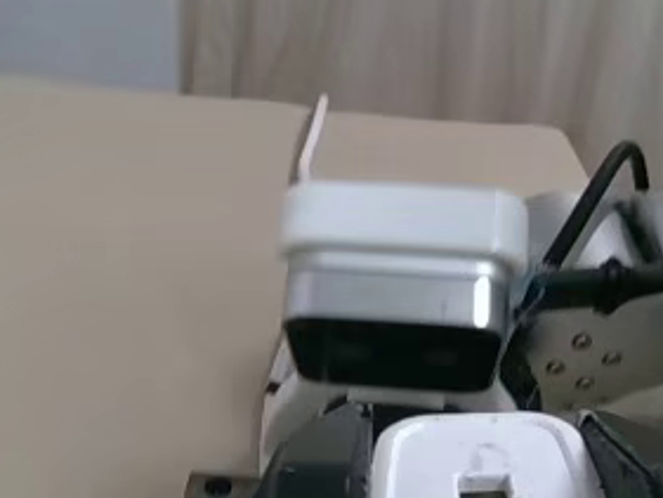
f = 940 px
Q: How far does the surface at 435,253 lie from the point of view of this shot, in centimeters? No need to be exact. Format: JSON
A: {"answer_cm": 17}
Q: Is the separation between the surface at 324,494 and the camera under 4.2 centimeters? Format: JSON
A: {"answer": false}
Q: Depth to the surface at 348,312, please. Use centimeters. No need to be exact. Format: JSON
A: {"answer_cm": 17}
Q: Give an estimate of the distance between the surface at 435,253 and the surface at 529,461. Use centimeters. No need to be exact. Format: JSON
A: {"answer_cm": 9}
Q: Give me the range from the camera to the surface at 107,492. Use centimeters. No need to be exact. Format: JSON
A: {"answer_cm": 28}
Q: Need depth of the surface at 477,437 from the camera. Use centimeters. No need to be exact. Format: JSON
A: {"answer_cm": 9}
